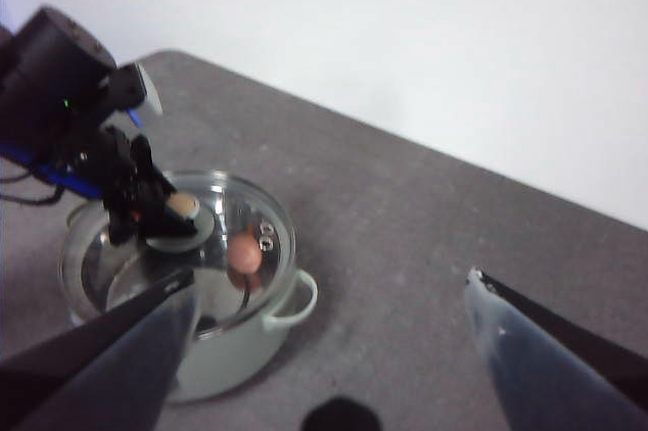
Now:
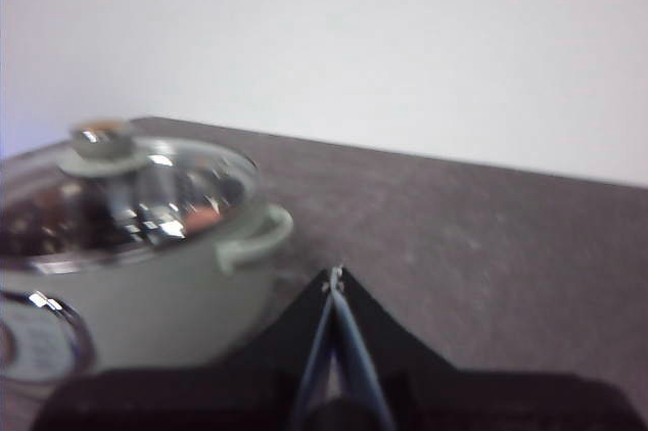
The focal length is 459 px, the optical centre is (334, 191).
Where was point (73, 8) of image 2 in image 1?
out of view
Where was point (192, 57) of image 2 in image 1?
[220, 6]
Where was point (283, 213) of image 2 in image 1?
[310, 279]
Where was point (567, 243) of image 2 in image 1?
[528, 277]
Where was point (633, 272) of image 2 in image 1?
[570, 315]
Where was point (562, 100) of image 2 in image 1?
[562, 134]
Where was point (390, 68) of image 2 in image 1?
[414, 67]
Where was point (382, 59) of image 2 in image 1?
[407, 57]
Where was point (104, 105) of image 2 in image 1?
[127, 29]
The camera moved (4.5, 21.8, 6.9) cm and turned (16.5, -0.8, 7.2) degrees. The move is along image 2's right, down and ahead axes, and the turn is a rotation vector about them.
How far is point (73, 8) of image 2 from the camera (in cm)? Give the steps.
Same point in image 1: out of view, so can't triangulate
Depth ≈ 104.9 cm
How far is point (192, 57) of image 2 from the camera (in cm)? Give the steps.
Same point in image 1: (220, 6)
Lens distortion: small
With the camera's turn undone = (220, 6) rotated by (-16.5, 0.8, -7.2) degrees = (221, 161)
Parallax in y = 161 − 57 = 104 px
Pixels from centre = 161 − 191 = -30 px
Depth = (focal length × move down − pixels from centre × move ahead) ÷ parallax = (459 × 21.8 − (-30) × 6.9) ÷ 104 = (10006.2 − (-207)) ÷ 104 = 10213.2 ÷ 104 = 98.2 cm
